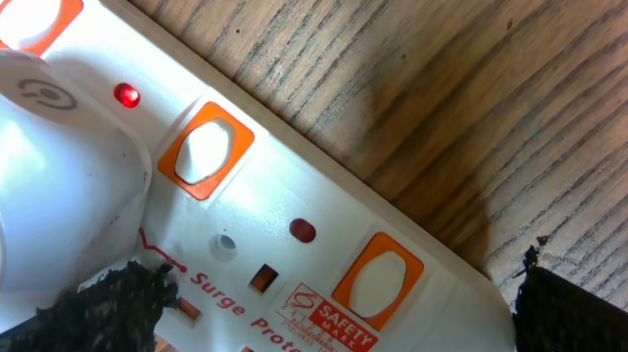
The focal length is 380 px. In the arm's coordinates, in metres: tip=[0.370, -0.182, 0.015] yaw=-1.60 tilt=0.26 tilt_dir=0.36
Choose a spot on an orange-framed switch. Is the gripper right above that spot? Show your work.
Orange-framed switch: at (381, 249)
Where the gripper would land: (340, 288)
Gap right in the image: about 0.010 m
Gap up in the image: about 0.009 m
Image right, in the arm's axes = (cos(yaw), sin(yaw)) = (cos(-1.60), sin(-1.60)) = (-0.029, -1.000)
Image up, in the arm's axes = (-sin(yaw), cos(yaw)) = (1.000, -0.029)
Move = gap right * image right + gap up * image up = 0.010 * (-0.029, -1.000) + 0.009 * (1.000, -0.029) = (0.009, -0.010) m
New position = tip + move = (0.370, -0.182) + (0.009, -0.010) = (0.379, -0.192) m
Length of the move = sqrt(0.009^2 + (-0.010)^2) = 0.013 m
Lined up (within 0.02 m)? 0.013 < 0.02, so yes
